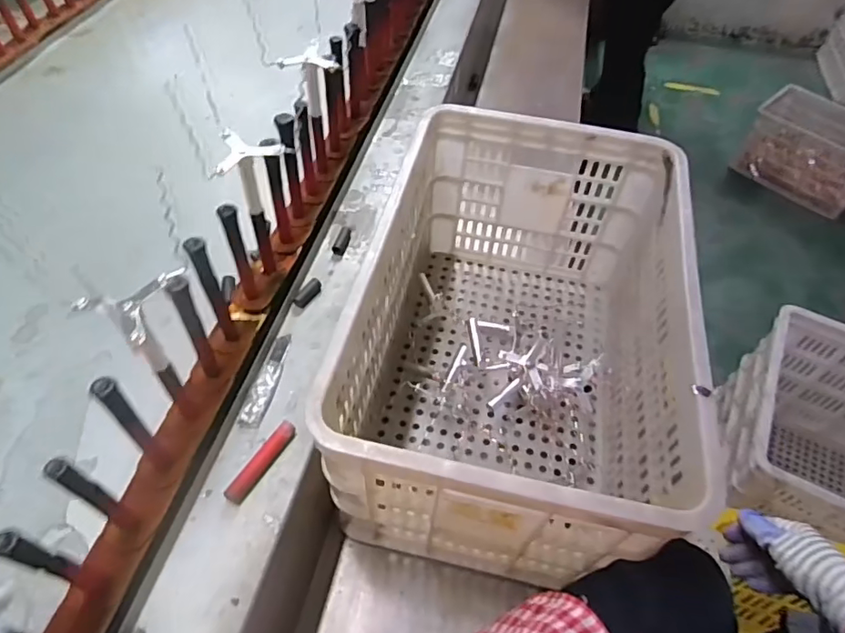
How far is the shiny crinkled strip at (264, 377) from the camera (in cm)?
60.9
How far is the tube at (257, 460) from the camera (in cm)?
54.5
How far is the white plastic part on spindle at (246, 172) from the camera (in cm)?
58.4
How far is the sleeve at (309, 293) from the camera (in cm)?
68.8
